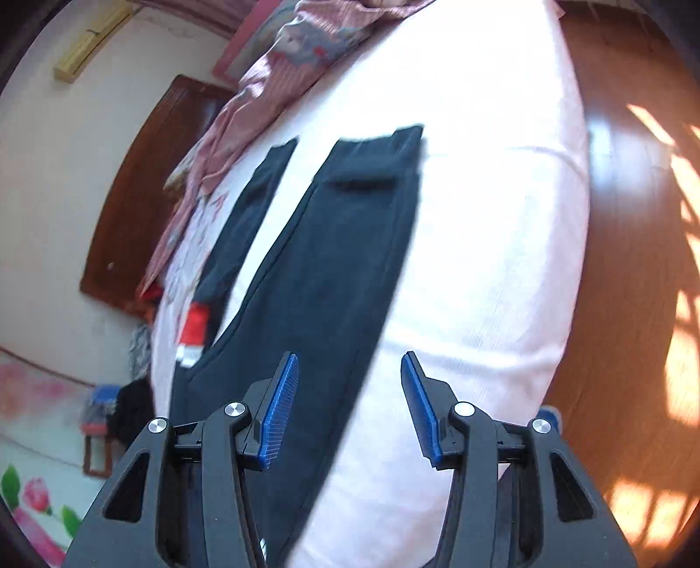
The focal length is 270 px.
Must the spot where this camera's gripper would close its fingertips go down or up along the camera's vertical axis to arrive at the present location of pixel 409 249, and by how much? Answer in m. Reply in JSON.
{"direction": "up", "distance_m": 0.066}

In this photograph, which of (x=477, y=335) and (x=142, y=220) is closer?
(x=477, y=335)

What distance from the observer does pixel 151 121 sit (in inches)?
48.71

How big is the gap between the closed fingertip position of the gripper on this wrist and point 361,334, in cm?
4.9

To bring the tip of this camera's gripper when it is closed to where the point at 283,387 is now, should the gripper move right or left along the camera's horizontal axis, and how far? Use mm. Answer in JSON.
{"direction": "left", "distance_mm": 26}

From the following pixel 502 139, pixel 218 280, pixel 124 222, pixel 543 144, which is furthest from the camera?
pixel 124 222

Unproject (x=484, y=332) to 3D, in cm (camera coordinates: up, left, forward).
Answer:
(-2.3, -7.5, 13.8)

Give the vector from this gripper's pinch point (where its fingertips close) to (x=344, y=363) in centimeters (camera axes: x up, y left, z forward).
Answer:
(-1.2, 0.5, 5.1)

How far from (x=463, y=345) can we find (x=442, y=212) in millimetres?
89

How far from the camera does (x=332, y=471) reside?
0.167m

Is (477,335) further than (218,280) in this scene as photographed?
No

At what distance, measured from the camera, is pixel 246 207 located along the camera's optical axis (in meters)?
0.431

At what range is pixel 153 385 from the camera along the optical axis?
827 millimetres

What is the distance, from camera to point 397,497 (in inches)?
5.20

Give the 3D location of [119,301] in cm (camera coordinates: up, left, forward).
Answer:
(-6.7, 162.1, 137.9)

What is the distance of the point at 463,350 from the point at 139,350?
6.408ft

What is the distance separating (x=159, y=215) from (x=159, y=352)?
1.145 m

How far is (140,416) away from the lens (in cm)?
85.2

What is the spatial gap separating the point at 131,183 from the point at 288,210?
6.048 ft

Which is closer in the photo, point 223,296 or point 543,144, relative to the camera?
point 543,144

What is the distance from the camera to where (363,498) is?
144 mm

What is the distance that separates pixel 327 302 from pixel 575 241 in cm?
18.0

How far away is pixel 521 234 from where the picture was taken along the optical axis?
0.436 ft

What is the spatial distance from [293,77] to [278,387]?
0.617 meters

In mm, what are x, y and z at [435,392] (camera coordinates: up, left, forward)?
(-35, -29, 86)

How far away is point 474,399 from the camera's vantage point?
5.16 inches

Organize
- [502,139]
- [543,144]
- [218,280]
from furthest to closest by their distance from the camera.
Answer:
[218,280] > [502,139] > [543,144]
